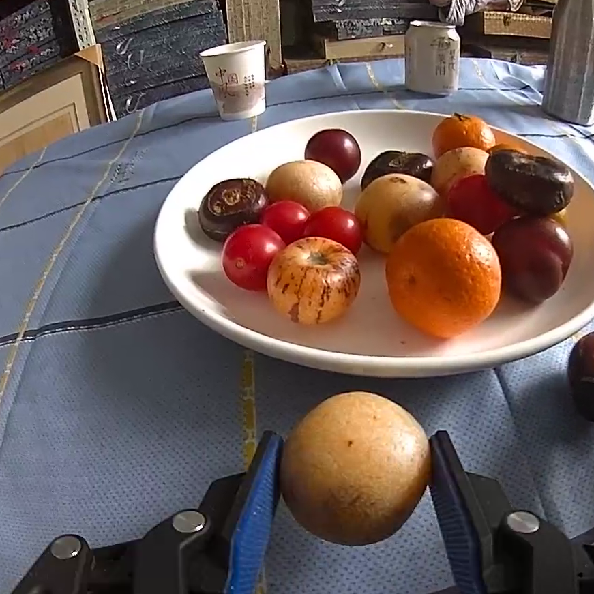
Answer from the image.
[request] Which of the paper cup at (x=234, y=78) or the round tan fruit at (x=355, y=468) is the shorter distance from the camera?
[reply] round tan fruit
[request] What would you say the width of the round tan fruit at (x=355, y=468) is, in millimetres? Number only.
[reply] 43
[request] The round tan fruit at (x=355, y=468) and the paper cup at (x=234, y=78): distance, in millimetres? Number only.
[reply] 423
[request] Would you say the silver bottle at (x=579, y=41) or the white plate at (x=592, y=300) is farther from the camera?
[reply] silver bottle
[request] How far into the scene is the white can at (x=432, y=58), counting from the camera, in millimetres? Number only.
[reply] 393
